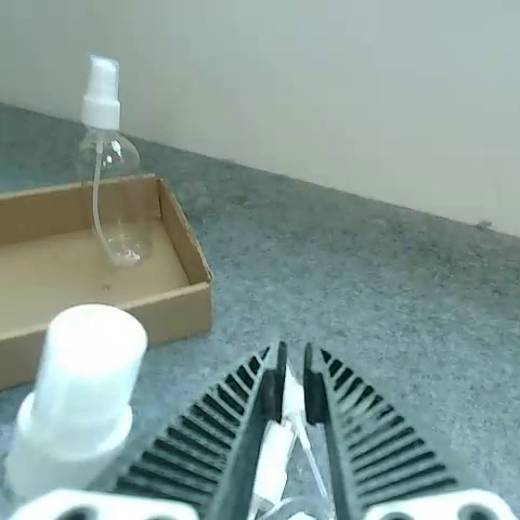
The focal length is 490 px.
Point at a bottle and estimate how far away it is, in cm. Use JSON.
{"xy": [107, 157], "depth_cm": 33.2}
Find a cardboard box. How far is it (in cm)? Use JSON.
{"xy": [35, 260], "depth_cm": 37.2}
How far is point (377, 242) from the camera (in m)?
0.435
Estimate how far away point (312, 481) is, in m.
0.261
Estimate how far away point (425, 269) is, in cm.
41.1
